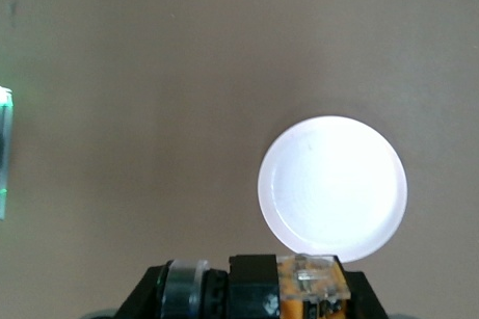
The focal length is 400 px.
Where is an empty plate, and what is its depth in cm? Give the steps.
Location: (333, 189)
Opposite edges: (259, 171), (406, 203)
Size in the image = sqrt((406 - 259)**2 + (203 - 171)**2) = 150 px
Actual size ~ 18.9 cm
Depth = focal length * actual size / size in the image = 400 * 18.9 / 150 = 50.4 cm
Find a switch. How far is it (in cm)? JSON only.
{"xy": [287, 312], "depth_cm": 13.2}
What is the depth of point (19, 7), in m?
0.569
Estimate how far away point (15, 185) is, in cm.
58.8
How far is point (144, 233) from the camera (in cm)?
56.3
